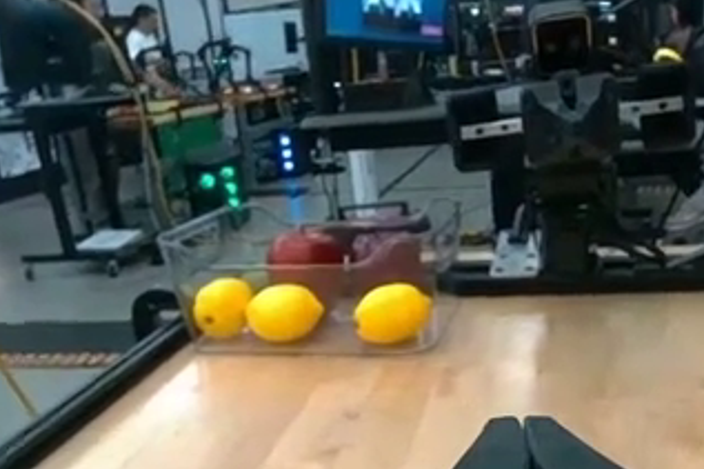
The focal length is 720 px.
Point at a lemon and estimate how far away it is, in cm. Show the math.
Location: (394, 307)
Endpoints: (354, 313), (429, 313)
Span in pixels = 429 - 354 = 75 px
Physical span ~ 6.5 cm
Distance from the camera = focal length * physical span / span in pixels = 720 * 6.5 / 75 = 62.4 cm
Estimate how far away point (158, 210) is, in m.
4.691
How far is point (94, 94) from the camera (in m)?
4.292
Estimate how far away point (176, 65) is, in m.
4.997
